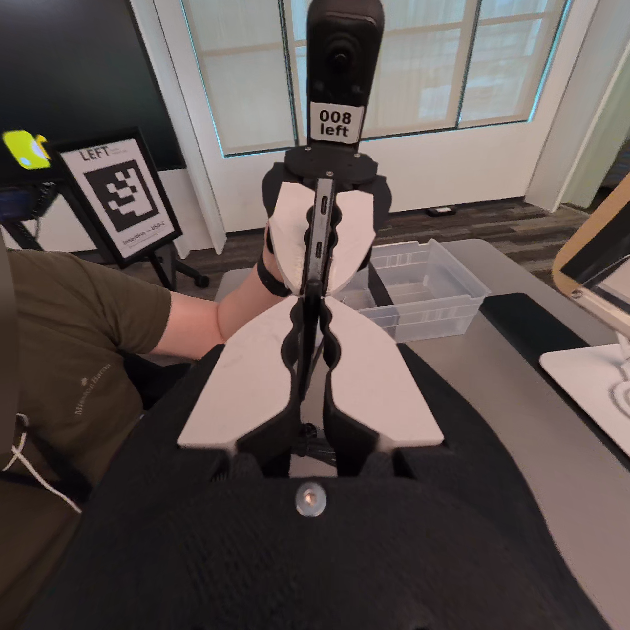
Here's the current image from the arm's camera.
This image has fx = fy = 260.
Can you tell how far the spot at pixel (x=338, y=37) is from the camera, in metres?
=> 0.153 metres.
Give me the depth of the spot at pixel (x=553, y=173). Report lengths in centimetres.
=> 258.7 centimetres.
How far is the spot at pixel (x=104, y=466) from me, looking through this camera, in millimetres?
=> 346 millimetres.
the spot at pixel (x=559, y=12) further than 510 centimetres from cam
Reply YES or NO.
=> NO.
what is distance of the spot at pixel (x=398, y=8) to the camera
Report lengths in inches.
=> 81.0 inches.
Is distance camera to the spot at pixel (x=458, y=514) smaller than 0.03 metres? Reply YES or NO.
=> NO.
